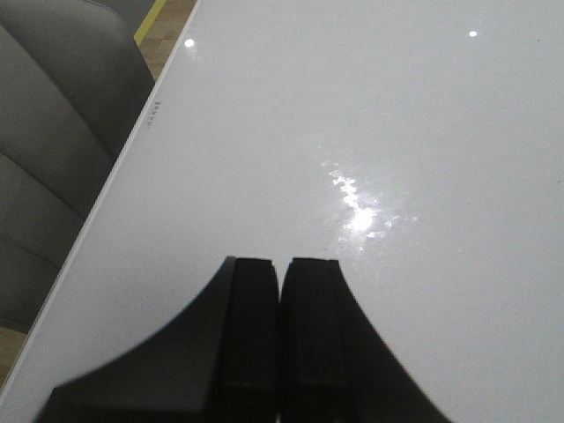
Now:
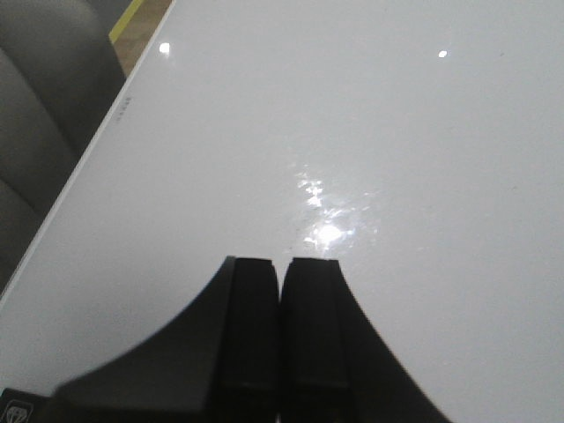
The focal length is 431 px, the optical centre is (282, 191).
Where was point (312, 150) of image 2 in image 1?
[343, 148]
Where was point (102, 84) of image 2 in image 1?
[132, 87]
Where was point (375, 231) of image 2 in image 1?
[412, 230]
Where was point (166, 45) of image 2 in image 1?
[193, 46]
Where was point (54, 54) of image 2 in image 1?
[84, 60]
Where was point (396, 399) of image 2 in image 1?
on the gripper
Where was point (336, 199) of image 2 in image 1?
[369, 198]
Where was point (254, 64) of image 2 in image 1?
[281, 62]
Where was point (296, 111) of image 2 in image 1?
[325, 108]
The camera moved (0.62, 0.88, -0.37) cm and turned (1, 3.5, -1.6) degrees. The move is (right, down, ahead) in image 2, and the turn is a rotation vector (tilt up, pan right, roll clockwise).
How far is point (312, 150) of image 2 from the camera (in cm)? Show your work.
Match in image 1: (343, 148)
Lens distortion: small
Corrected for the turn = (343, 148) rotated by (-1, -3.5, 1.6) degrees = (317, 157)
Disparity in y = 157 - 150 = 7 px, too small to triangulate
Depth by eye: about 48.7 cm
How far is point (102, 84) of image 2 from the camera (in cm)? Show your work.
Match in image 1: (132, 87)
Lens distortion: small
Corrected for the turn = (132, 87) rotated by (-1, -3.5, 1.6) degrees = (105, 88)
Disparity in y = 88 - 84 = 4 px, too small to triangulate
Depth by eye: about 71.6 cm
